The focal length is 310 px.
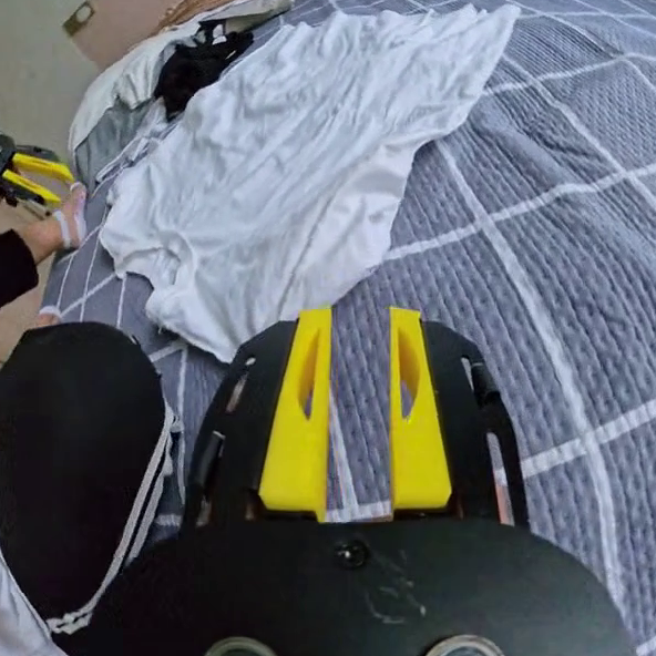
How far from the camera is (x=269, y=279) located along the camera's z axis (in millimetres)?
291

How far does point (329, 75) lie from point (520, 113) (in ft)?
0.98

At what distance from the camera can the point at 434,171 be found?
0.865 ft

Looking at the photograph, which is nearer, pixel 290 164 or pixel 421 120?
pixel 421 120

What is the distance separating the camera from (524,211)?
21.0 cm

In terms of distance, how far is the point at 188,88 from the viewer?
1.834ft

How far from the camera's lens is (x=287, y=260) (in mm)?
292

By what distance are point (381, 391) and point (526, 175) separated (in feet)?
0.75

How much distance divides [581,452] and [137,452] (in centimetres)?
27.5

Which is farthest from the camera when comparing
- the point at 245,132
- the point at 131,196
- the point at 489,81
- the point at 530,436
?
the point at 131,196

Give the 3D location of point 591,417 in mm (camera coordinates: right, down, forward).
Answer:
(160, 58, 142)

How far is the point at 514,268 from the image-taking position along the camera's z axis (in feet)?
0.65

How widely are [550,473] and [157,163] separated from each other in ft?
2.40

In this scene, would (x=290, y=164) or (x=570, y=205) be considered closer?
(x=570, y=205)

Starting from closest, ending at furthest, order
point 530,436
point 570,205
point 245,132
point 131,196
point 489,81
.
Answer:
point 530,436 → point 570,205 → point 489,81 → point 245,132 → point 131,196

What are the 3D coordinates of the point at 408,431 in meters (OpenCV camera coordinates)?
(0.019, 0.026, 0.072)

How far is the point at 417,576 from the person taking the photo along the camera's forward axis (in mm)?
42

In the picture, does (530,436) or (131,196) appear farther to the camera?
(131,196)

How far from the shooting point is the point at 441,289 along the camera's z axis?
0.22 meters

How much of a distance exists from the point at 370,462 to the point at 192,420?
187 mm

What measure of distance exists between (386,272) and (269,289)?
10.9 centimetres

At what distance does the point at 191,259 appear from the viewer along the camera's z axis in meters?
0.36

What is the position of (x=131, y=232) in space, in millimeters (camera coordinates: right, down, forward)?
(-352, -162, 478)
